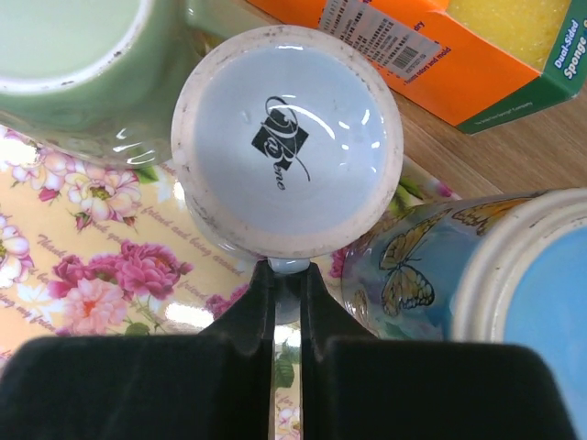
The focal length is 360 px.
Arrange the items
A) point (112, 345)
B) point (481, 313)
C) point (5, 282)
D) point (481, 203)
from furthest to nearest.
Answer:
point (5, 282)
point (481, 203)
point (481, 313)
point (112, 345)

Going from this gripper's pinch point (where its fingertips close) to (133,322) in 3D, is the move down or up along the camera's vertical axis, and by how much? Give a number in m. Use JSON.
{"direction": "down", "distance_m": 0.032}

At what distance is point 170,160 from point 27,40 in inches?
3.65

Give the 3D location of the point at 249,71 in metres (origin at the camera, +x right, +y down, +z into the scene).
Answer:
(-0.012, -0.043, 0.101)

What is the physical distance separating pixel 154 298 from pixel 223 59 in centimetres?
13.4

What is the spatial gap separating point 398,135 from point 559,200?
0.153 feet

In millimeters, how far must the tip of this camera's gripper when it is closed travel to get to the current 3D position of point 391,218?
66

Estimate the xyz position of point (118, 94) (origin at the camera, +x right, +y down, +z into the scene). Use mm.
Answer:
(-52, -38, 106)

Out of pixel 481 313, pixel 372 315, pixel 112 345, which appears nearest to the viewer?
pixel 112 345

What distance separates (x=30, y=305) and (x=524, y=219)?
8.52 inches

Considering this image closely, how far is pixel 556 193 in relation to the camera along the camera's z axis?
0.098 meters

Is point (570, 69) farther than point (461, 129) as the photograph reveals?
No

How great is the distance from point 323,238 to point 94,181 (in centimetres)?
13.8

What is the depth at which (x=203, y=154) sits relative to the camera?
9.8cm

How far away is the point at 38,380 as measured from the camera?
0.102 ft

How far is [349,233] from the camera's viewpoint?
103mm

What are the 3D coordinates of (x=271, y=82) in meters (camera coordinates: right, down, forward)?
(-0.007, -0.041, 0.104)

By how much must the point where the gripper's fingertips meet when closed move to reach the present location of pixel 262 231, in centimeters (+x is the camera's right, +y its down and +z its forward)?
(-0.7, -1.7, -4.8)

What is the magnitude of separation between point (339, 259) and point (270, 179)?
106mm

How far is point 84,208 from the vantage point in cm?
18.2

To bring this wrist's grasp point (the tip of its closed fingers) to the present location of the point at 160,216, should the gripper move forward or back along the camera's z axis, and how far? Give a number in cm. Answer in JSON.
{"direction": "forward", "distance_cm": 3.8}

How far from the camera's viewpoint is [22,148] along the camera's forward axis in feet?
0.583

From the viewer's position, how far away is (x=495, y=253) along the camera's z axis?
93 millimetres

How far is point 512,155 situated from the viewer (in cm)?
20.7

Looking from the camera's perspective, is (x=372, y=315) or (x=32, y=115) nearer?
(x=32, y=115)

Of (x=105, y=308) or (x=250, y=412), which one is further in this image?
(x=105, y=308)

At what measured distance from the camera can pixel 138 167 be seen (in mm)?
181
